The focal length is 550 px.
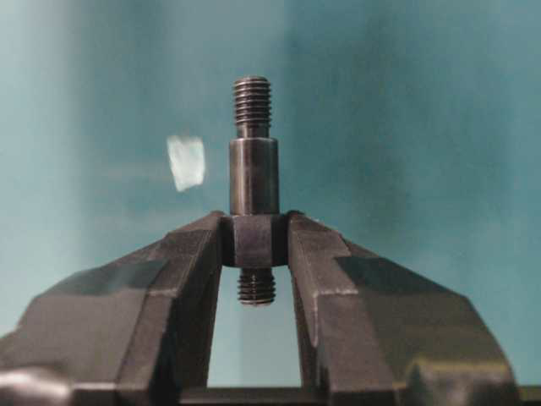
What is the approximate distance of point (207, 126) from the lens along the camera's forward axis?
0.628 feet

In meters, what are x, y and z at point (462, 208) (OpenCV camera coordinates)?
(0.070, -0.001, 0.197)

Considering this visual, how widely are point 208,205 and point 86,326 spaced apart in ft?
0.395

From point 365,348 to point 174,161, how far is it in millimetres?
134

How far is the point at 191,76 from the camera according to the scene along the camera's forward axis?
190mm

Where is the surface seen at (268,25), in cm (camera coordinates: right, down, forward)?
(0.0, -6.4, 18.9)

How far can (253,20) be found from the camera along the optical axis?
188mm

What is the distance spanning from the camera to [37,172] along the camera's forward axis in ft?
0.628

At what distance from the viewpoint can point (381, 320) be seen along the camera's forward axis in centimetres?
7.6

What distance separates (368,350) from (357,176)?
0.423 ft

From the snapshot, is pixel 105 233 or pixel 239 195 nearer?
pixel 239 195

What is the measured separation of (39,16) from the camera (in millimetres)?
186

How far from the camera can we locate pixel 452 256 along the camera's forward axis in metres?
0.198

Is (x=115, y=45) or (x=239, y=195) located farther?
(x=115, y=45)

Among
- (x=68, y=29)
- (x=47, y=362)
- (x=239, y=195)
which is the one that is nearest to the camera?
(x=47, y=362)

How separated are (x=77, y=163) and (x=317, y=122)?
8.5 cm

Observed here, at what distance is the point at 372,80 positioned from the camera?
192 millimetres

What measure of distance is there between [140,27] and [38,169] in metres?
0.061

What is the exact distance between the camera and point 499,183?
0.197 m

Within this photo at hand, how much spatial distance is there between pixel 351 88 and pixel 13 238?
130 mm

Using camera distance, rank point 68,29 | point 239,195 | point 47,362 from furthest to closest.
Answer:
1. point 68,29
2. point 239,195
3. point 47,362

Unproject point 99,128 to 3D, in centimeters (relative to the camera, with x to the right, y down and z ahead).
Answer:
(-5.8, -2.8, 19.0)

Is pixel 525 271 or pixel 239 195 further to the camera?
pixel 525 271
